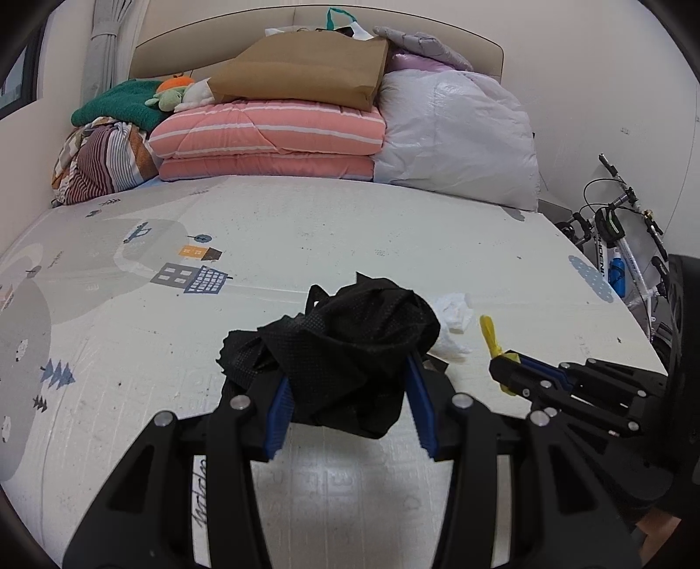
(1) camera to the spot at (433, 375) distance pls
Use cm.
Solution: Around 9.3 cm.
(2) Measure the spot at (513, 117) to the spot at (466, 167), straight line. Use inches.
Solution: My estimate is 9.1 in.
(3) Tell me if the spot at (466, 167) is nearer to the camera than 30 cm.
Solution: no
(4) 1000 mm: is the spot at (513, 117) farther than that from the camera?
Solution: no
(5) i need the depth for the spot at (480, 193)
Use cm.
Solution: 59.9 cm.
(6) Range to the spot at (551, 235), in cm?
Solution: Somewhere near 54.5 cm.
